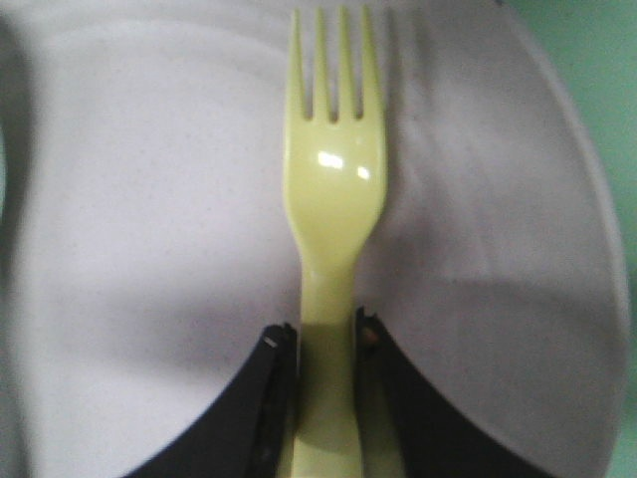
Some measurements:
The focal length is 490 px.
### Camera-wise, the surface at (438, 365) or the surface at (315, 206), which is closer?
The surface at (315, 206)

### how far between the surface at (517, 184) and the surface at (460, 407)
Approx. 6.3 centimeters

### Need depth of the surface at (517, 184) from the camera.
Approx. 12.9 centimeters

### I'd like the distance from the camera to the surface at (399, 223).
Approx. 13.2 centimeters

